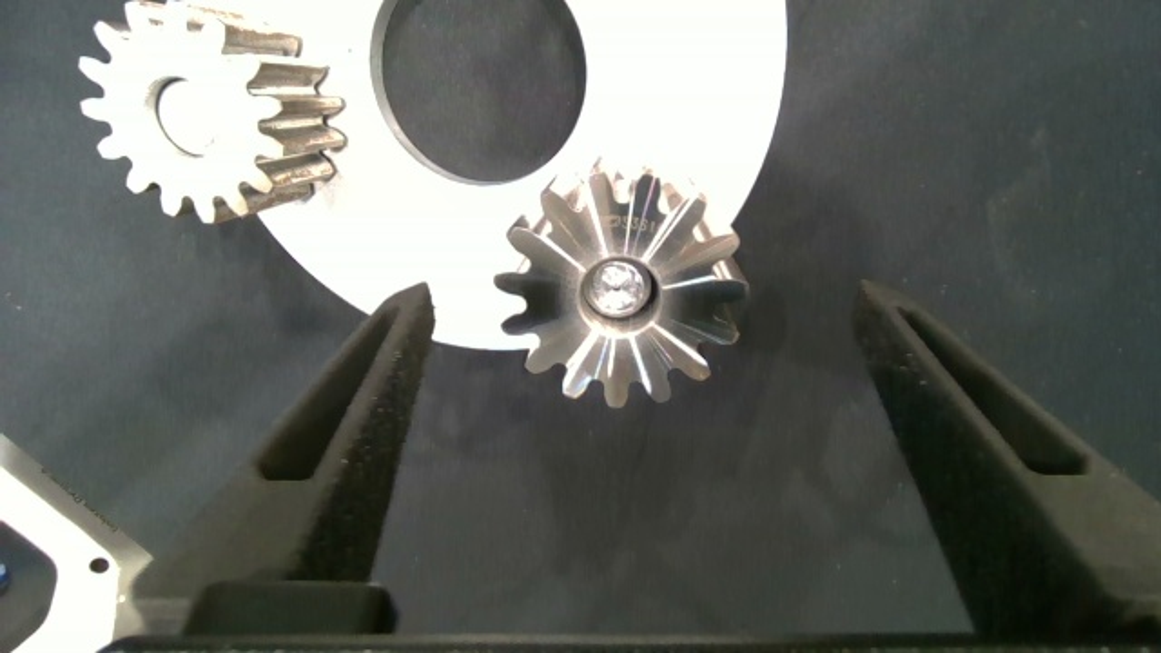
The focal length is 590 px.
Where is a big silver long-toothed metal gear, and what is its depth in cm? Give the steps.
Pixel: (623, 282)
Endpoints: (600, 381), (645, 173)
Size in the image = sqrt((645 - 600)**2 + (381 - 173)**2) = 213 px
Actual size ~ 4.1 cm
Depth = focal length * actual size / size in the image = 590 * 4.1 / 213 = 11.4 cm
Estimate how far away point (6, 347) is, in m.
0.18
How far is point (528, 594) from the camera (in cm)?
20.3
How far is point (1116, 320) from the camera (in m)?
0.15
